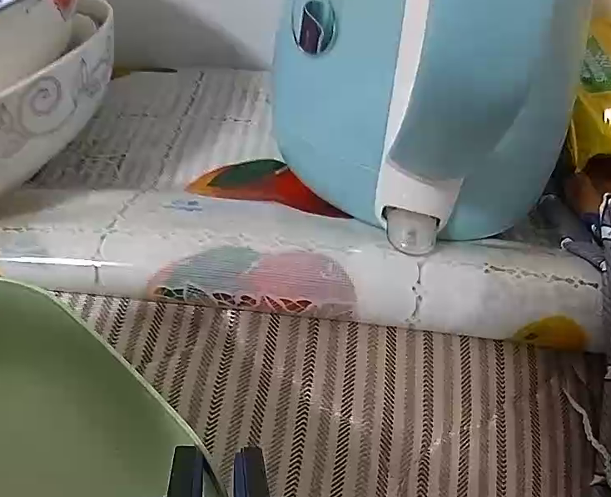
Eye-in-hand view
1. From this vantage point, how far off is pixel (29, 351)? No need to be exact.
It's roughly 142 millimetres from the lens.
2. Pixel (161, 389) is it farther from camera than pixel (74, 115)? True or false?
false
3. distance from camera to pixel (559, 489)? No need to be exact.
Somewhere near 165 millimetres.
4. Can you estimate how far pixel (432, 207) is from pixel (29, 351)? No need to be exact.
Roughly 155 millimetres.
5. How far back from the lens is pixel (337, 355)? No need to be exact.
195 millimetres from the camera.
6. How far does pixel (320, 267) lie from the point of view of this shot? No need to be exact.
I'd estimate 188 millimetres.
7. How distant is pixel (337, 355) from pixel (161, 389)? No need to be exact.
About 69 millimetres.
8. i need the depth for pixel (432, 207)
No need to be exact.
The depth is 197 millimetres.
